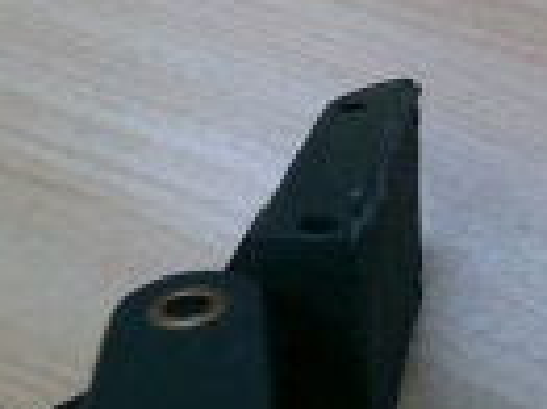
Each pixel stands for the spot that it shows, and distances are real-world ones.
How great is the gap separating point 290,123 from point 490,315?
0.125 feet

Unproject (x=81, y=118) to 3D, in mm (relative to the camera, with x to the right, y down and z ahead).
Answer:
(-24, -12, 131)

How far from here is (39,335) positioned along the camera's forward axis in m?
0.116

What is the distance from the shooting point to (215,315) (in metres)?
0.068

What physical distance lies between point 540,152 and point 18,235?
6.5cm

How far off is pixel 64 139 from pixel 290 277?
67 millimetres

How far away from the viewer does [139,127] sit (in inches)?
5.06

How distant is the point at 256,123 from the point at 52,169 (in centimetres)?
2.6

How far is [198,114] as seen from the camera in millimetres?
128

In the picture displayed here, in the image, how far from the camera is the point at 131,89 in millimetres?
132

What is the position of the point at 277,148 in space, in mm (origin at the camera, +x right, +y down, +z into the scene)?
(1, -7, 122)

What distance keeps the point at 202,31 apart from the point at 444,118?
38 mm

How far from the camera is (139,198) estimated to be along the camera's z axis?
0.123 m

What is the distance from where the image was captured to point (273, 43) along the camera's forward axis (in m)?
0.132

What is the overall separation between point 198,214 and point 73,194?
1.7 cm

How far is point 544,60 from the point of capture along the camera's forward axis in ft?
0.397

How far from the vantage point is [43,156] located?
5.09 inches

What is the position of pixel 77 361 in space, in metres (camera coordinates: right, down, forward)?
(-0.021, 0.017, 0.113)
